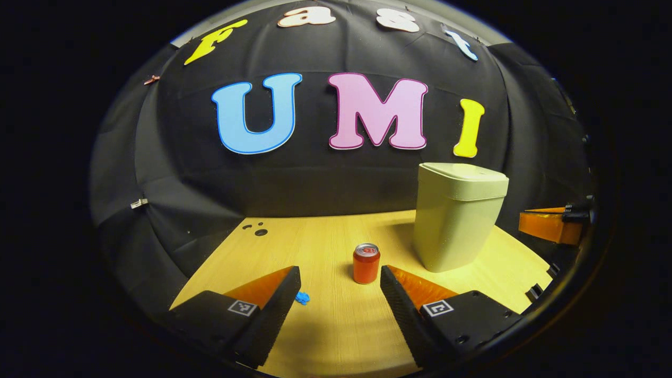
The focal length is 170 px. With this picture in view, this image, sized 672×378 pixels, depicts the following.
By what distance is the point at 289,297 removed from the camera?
0.10 meters

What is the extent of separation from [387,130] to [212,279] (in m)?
0.78

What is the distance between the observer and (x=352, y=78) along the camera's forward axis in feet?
1.50

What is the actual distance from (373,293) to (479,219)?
1.013 ft

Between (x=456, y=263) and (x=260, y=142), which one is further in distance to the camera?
(x=260, y=142)

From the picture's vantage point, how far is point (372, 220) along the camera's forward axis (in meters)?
0.69

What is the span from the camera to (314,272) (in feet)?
1.33

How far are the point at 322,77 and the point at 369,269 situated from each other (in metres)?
0.65

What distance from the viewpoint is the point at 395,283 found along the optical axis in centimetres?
10.5

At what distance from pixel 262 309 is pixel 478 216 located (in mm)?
401

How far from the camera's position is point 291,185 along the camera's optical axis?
631mm

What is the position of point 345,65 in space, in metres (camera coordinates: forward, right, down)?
(0.436, 0.030, -0.481)

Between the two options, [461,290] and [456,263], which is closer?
[461,290]

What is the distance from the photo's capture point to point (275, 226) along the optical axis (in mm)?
667

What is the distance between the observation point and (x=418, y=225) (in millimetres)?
454

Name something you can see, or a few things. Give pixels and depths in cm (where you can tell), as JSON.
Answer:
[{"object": "small blue crumpled paper", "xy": [302, 299], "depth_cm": 29.8}, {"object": "desktop", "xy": [337, 327]}, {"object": "pale green bin", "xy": [456, 221], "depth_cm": 27.9}, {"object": "red pop can", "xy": [365, 263], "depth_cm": 33.2}]

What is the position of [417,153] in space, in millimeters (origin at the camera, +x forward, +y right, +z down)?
(582, 307, -156)

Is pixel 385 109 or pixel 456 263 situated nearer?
pixel 456 263
